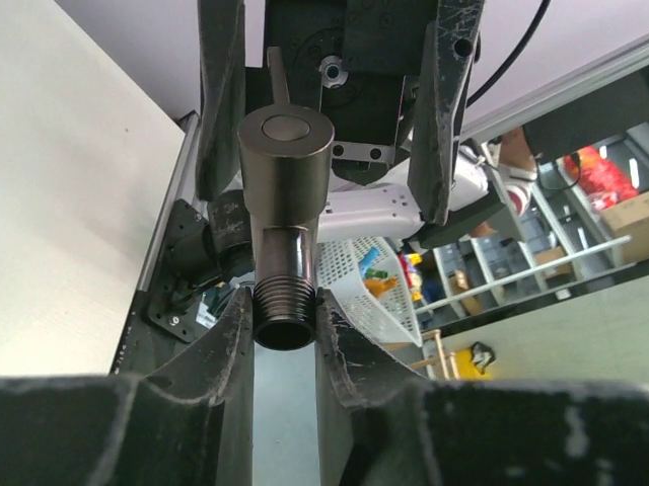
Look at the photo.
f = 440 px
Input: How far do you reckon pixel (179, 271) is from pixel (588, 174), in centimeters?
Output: 452.7
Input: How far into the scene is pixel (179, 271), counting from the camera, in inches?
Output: 20.1
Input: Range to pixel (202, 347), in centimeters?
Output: 8.7
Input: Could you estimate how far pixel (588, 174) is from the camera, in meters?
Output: 4.167
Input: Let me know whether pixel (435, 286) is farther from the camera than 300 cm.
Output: Yes.
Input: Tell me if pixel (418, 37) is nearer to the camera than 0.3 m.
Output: Yes.
